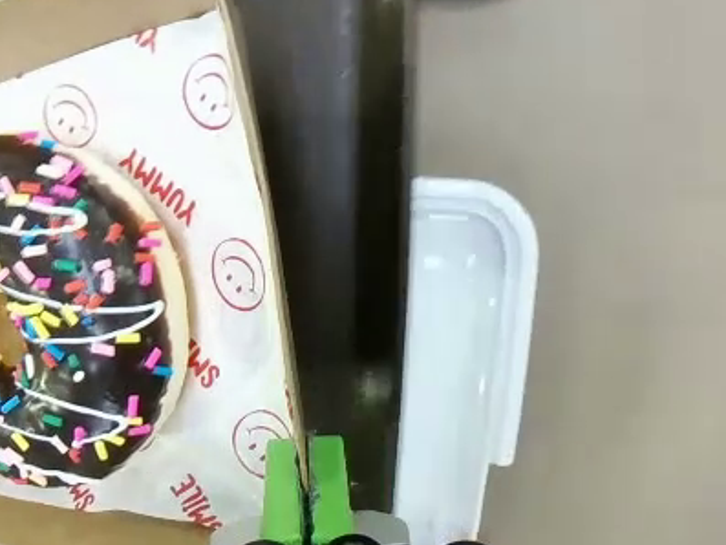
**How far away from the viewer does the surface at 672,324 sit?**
roughly 41.3 centimetres

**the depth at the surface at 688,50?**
roughly 37.8 centimetres

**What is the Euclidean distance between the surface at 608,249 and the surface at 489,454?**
roughly 15.2 centimetres

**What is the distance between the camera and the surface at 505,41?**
roughly 38.9 centimetres

